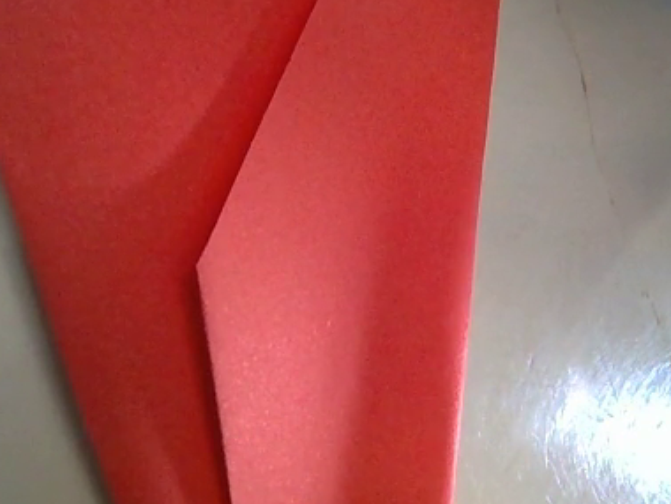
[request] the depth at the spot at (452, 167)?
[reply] About 9.6 cm.
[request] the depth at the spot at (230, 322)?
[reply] About 7.3 cm.
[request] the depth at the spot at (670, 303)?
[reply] About 15.1 cm.
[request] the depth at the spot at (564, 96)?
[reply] About 11.7 cm.
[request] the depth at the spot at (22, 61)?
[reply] About 6.1 cm.
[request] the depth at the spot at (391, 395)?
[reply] About 8.9 cm.
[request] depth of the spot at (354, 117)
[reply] About 8.4 cm.
